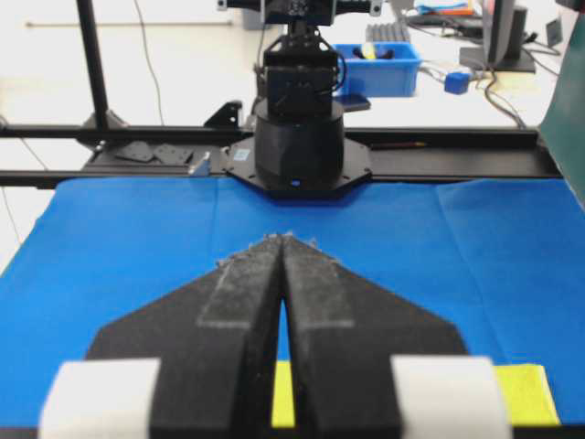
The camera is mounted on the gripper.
As for the point at (73, 270) and the point at (96, 356), the farther away is the point at (73, 270).
The nearer to the camera, of the point at (566, 240) and the point at (452, 137), is the point at (566, 240).
The distance from the camera to the point at (473, 369) comes out to 78 millimetres.
The z-distance from the camera to the point at (575, 255) is 599 millimetres.
